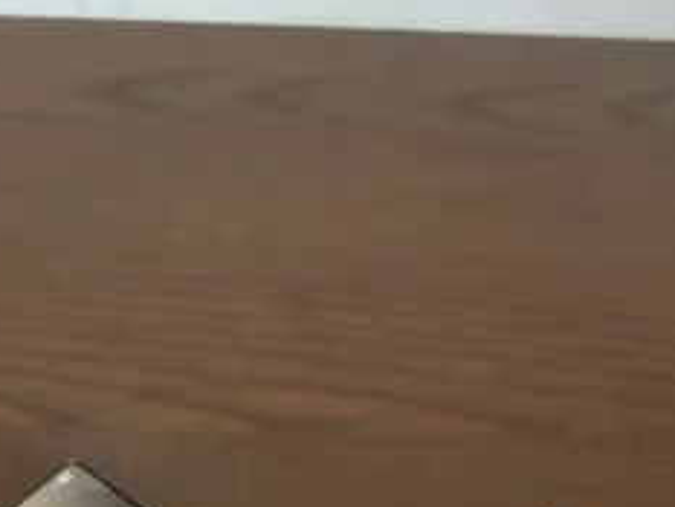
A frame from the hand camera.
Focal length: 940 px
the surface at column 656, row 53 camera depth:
63.7 centimetres.
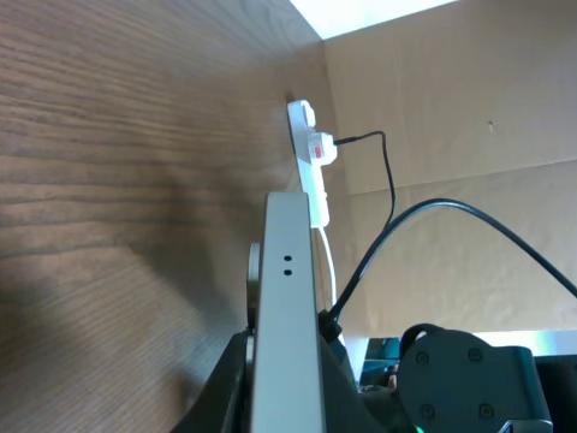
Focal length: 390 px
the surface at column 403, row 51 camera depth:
97.5 centimetres.
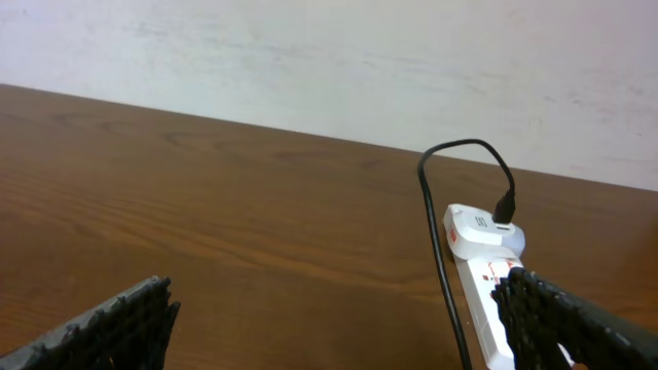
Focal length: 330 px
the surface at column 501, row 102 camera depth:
56.2 centimetres.
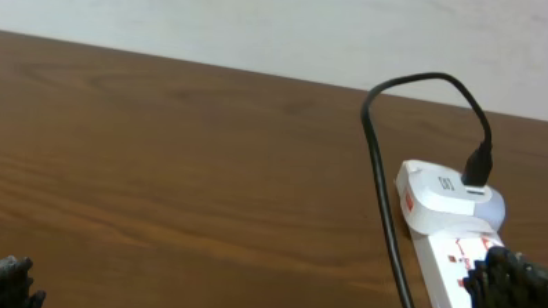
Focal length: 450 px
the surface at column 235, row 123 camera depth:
48.8 centimetres.
